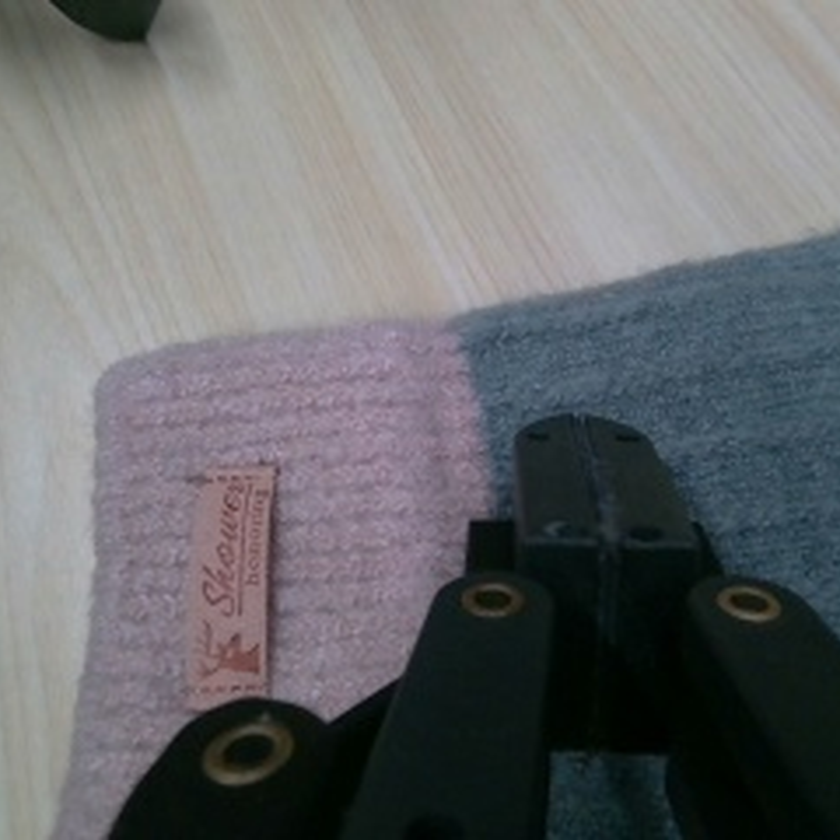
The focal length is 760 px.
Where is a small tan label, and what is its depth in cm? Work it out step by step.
Position in the image: (236, 495)
Edge pixels: (192, 586), (269, 589)
Apparent span = sqrt((269 - 192)**2 + (589 - 586)**2) = 77 px
True span ~ 1.2 cm
Depth = focal length * true span / apparent span = 760 * 1.2 / 77 = 11.8 cm
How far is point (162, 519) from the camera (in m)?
0.122
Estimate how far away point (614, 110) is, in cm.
14.5
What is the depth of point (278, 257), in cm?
13.7
